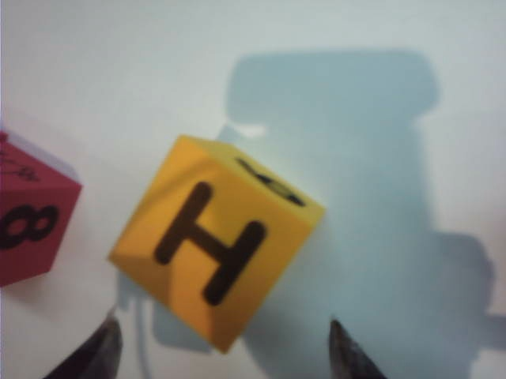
Own-frame vertical fingertip shift toward the H-topped yellow block located at (217, 256) = up
jaw tips to the H-topped yellow block located at (217, 256) forward along the gripper's axis = 1.4 cm
